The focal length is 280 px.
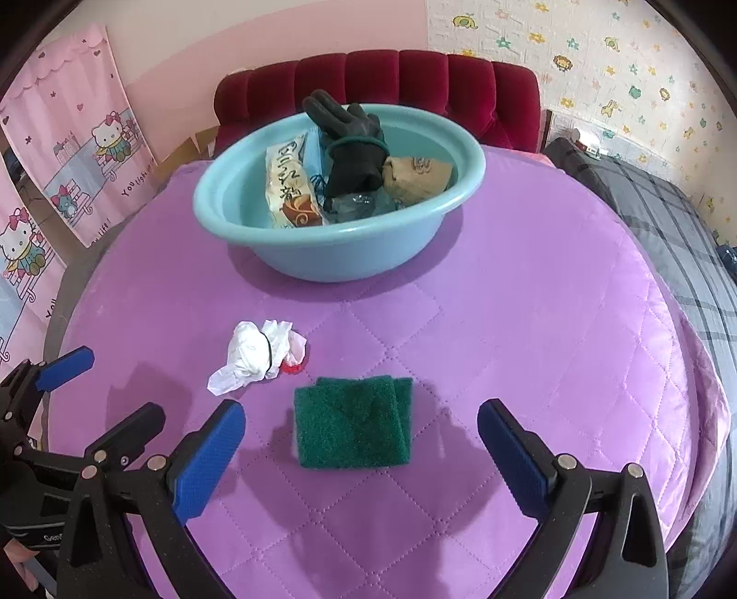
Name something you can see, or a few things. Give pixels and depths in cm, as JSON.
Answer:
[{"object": "quilted table", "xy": [529, 346], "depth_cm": 20.2}]

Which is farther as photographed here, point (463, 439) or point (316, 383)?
point (316, 383)

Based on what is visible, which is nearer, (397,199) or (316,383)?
(316,383)

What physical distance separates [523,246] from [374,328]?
18.1 cm

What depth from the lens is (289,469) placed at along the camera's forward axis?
17.6 centimetres

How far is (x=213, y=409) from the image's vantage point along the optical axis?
7.91 inches

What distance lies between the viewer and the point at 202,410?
20.1cm

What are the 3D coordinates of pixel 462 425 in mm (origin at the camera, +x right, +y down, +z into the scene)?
(69, 74, 179)

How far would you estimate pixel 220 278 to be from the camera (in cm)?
27.2

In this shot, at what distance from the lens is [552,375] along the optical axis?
185 mm

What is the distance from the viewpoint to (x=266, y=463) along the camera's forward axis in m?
0.18

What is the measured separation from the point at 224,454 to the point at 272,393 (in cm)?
12.0

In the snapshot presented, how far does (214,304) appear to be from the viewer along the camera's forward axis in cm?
25.4

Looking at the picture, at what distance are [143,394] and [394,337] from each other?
24.7 cm

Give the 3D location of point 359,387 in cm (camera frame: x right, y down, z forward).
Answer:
(-0.3, 4.7, 19.4)

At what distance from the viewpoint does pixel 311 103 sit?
0.24 m

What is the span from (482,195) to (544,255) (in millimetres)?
113

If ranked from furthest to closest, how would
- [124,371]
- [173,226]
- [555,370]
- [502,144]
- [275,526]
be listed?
[502,144], [173,226], [124,371], [555,370], [275,526]
